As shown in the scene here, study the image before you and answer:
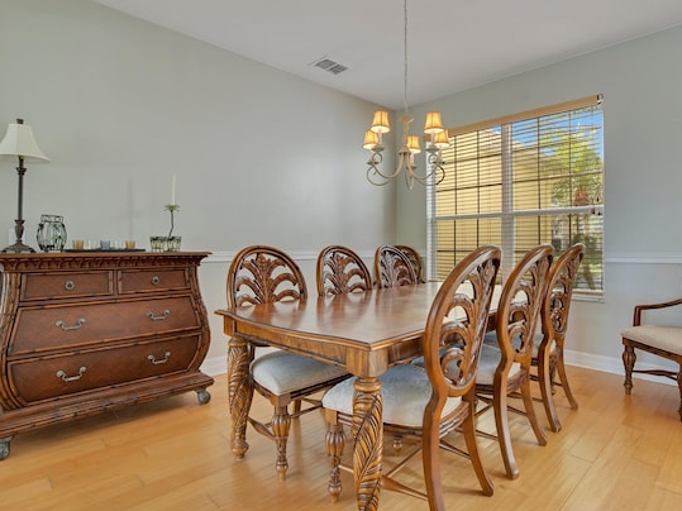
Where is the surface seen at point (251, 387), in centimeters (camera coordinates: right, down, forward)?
(-42, 62, 195)

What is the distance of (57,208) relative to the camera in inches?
103

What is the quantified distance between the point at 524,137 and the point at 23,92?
377 cm

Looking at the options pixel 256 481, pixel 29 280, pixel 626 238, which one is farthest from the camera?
pixel 626 238

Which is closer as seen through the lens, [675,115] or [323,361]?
[323,361]

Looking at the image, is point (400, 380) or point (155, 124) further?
point (155, 124)

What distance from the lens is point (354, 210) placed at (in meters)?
4.34

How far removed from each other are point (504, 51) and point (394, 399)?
10.00 ft

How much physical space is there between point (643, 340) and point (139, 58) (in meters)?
3.91

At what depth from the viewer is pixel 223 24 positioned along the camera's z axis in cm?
298

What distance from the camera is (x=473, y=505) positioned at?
1.59 m

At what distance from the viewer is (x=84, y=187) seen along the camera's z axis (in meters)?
2.73

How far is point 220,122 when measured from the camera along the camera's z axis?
11.0ft

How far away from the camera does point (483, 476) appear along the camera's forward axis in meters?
1.63

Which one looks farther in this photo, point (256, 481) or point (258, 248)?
point (258, 248)

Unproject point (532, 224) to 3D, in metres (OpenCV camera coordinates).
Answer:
(1.76, -0.28, 3.63)

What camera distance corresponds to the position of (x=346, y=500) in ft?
5.45

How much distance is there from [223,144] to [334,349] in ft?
8.27

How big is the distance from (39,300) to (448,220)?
11.6 ft

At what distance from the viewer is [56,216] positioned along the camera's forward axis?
2476 mm

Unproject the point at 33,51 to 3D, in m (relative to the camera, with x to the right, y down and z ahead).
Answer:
(-1.85, -1.24, 2.55)

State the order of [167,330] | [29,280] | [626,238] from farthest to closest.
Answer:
[626,238]
[167,330]
[29,280]

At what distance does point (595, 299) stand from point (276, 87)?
10.8 ft
